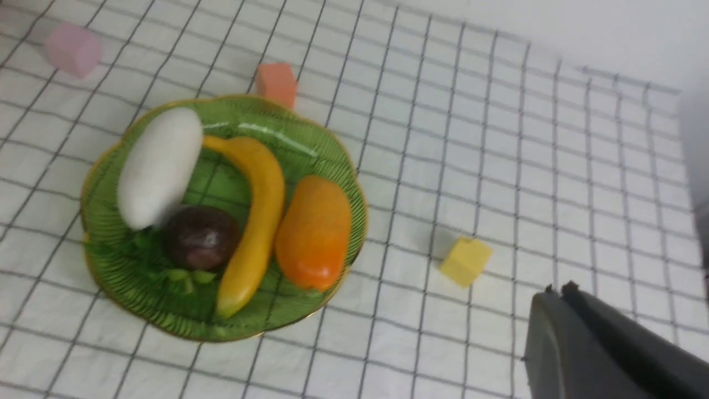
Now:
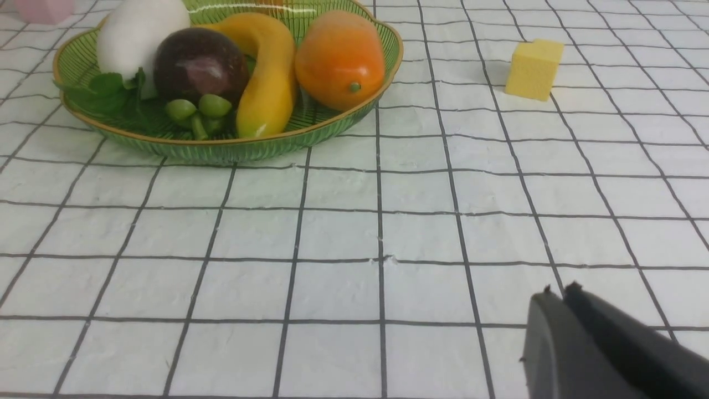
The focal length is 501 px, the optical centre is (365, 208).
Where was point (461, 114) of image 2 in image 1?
[395, 291]
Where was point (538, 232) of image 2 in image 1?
out of view
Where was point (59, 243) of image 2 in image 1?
[69, 384]
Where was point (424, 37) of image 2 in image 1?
[398, 176]
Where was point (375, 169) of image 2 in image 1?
[313, 346]
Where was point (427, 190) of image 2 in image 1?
[343, 379]
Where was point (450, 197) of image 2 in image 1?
[357, 390]
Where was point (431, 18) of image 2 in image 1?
[410, 152]
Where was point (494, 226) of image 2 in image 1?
out of view
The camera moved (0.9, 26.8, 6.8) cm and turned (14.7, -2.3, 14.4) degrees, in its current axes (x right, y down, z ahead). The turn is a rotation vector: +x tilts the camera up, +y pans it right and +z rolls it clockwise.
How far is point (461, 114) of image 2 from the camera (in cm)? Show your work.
In image 1: (395, 291)
Lens distortion: small
Corrected for the turn = (395, 291) rotated by (-14.7, 2.3, -14.4) degrees = (457, 417)
Disparity in y = 417 − 114 = 303 px
Pixels from centre = 417 − 208 = 209 px
Depth = (focal length × move down − pixels from centre × move ahead) ÷ disparity = (501 × 26.8 − 209 × 6.8) ÷ 303 = (13426.8 − 1421.2) ÷ 303 = 12005.6 ÷ 303 = 39.6 cm
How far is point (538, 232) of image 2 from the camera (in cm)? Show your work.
In image 1: out of view, so can't triangulate
Depth ≈ 30.1 cm
